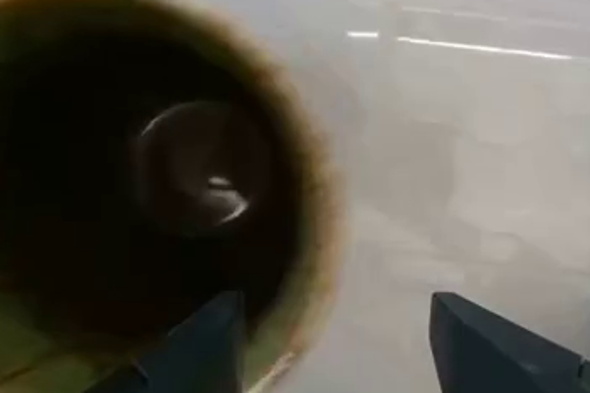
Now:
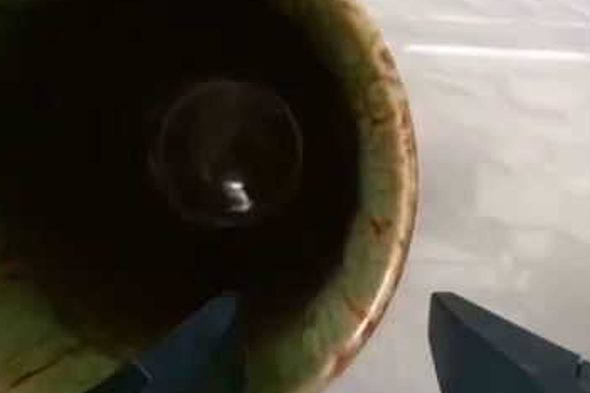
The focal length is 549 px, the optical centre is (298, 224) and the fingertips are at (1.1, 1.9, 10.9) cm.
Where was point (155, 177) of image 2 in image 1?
[135, 192]
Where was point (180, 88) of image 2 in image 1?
[157, 109]
